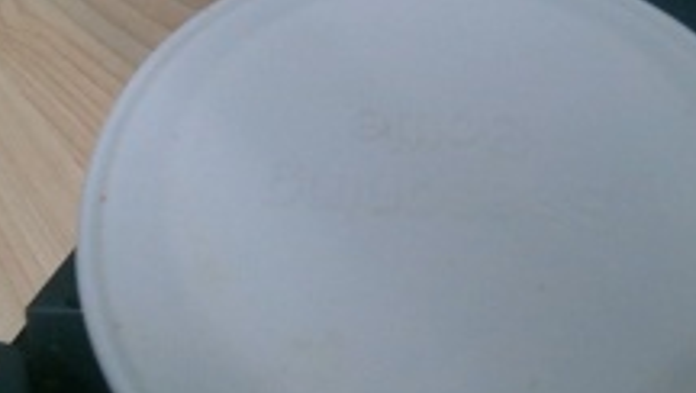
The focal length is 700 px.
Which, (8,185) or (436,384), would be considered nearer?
(436,384)

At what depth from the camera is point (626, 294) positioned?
6.9cm

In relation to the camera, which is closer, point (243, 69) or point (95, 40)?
point (243, 69)

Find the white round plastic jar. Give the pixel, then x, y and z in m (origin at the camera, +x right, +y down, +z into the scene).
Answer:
[455,243], at (0.011, 0.005, 0.071)

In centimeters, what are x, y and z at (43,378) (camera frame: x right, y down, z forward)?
(-3.2, 1.9, 7.2)

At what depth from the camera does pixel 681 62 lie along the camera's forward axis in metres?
0.082

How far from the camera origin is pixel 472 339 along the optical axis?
0.066 meters

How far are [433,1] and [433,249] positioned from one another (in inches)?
1.30

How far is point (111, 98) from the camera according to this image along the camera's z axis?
229 millimetres

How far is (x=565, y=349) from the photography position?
6.6 cm

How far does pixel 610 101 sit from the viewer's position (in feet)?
0.261

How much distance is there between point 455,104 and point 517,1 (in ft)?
0.057

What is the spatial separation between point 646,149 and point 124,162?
0.056 meters

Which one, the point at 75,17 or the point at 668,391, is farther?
the point at 75,17

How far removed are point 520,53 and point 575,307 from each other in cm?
3.1

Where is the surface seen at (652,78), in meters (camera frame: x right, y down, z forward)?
(0.035, -0.013, 0.081)

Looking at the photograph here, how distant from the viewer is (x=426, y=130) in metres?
0.078

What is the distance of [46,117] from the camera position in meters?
0.225
